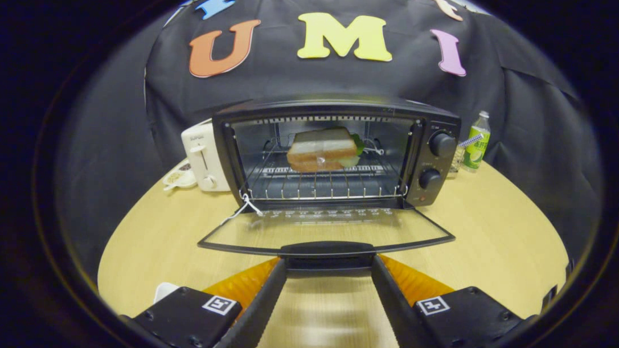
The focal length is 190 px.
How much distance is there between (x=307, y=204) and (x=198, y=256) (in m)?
0.197

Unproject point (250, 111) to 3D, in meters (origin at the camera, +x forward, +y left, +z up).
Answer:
(0.196, 0.069, 0.083)

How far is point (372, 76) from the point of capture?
21.74 inches

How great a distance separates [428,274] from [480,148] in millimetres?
410

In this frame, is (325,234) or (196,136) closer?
(325,234)

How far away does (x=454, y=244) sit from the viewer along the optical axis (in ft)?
0.626

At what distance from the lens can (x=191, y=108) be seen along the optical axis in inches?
23.11

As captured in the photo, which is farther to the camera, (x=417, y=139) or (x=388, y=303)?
(x=417, y=139)

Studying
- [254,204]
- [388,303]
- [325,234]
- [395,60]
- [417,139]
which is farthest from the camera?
[395,60]

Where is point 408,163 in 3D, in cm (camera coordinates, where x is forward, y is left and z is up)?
(22.7, -13.2, 1.9)

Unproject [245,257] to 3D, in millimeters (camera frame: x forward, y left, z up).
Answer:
(211, 87, -122)

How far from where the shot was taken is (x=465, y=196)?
29.6cm

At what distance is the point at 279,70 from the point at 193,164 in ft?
1.543

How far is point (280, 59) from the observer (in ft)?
1.764

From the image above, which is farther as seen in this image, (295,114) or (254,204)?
(254,204)

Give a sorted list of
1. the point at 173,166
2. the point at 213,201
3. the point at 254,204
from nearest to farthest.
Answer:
1. the point at 254,204
2. the point at 213,201
3. the point at 173,166

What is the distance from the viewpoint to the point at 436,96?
56.0 centimetres

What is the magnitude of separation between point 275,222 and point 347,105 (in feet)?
0.704

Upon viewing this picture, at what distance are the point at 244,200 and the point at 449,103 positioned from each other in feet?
2.741

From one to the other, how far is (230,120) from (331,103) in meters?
0.119

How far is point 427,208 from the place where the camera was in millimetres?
276

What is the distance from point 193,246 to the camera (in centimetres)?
23.0

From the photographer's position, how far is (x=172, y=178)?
1.384 feet
